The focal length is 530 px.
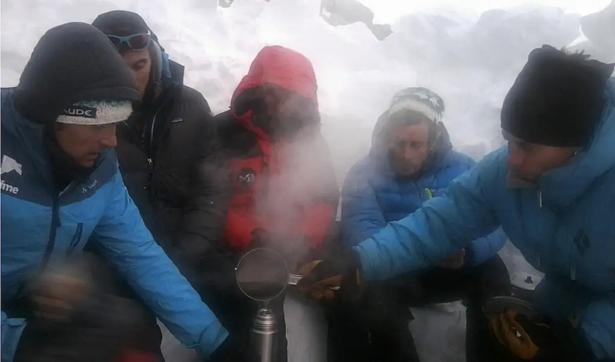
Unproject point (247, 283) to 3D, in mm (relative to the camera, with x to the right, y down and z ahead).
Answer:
(-145, 246, 1264)

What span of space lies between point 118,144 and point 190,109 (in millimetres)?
273

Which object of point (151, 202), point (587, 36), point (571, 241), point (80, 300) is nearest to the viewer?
point (80, 300)

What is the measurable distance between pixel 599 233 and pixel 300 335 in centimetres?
82

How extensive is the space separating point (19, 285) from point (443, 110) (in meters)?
1.41

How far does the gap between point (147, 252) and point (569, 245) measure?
980mm

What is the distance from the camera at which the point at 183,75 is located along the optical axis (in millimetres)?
1723

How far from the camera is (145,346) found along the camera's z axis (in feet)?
3.49

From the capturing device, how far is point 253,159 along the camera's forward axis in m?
1.78

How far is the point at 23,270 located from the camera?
1.03 meters

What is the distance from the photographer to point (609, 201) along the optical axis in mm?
1120

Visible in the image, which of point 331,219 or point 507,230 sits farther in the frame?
point 331,219

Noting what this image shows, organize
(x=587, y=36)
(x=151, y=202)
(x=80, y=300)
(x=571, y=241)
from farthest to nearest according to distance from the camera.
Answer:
(x=587, y=36) > (x=151, y=202) > (x=571, y=241) > (x=80, y=300)

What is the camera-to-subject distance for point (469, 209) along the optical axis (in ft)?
4.58

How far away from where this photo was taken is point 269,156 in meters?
1.78

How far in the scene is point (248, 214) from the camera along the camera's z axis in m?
1.72

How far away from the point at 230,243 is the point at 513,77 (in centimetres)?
152

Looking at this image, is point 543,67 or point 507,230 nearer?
point 543,67

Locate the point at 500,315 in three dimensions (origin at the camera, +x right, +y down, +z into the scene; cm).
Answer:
(49, 34, 133)

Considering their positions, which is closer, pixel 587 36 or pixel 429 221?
pixel 429 221

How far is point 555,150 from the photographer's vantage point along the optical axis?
3.69 feet

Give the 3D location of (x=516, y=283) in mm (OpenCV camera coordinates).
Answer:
(718, 351, 1806)

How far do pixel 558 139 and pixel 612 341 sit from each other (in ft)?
1.44
